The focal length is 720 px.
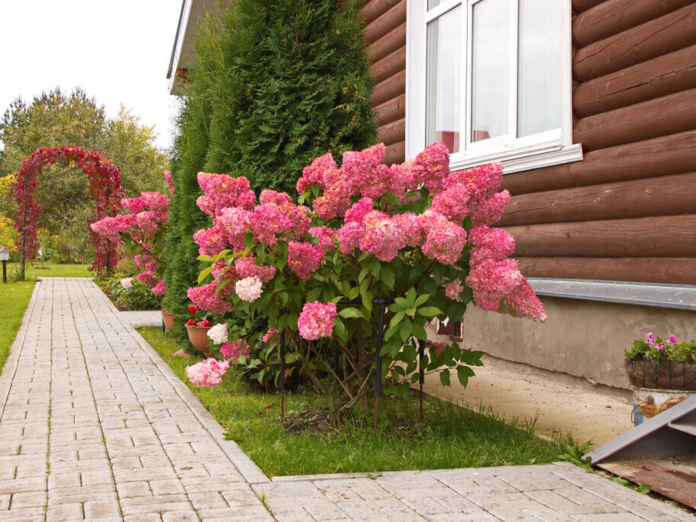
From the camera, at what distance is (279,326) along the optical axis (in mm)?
4300

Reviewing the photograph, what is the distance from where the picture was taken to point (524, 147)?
21.4ft

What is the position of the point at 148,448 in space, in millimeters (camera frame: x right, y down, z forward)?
(-1163, 1090, 4213)

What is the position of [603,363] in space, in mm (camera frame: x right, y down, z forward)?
(2027, 816, 5707)

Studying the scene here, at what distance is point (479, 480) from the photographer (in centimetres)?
362

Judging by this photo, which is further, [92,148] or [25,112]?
[25,112]

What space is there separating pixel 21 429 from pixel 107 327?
6198mm

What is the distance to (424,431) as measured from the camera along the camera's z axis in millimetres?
4520

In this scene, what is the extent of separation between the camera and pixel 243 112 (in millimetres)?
5569

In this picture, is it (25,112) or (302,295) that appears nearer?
(302,295)

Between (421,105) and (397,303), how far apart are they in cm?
481

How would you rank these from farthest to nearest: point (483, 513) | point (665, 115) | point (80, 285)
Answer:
point (80, 285), point (665, 115), point (483, 513)

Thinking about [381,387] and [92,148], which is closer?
[381,387]

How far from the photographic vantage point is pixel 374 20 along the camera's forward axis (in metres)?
9.33

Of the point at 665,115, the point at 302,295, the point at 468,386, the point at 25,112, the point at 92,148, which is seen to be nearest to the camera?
the point at 302,295

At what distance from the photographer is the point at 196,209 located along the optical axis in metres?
7.31

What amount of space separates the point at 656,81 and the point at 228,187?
126 inches

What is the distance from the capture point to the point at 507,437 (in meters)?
4.36

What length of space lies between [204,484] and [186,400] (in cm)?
217

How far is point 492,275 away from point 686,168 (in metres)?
2.08

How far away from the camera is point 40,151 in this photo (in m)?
18.2

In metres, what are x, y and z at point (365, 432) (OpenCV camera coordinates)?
(0.11, 1.05, 4.40)

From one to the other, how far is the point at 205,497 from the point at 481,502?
1269mm
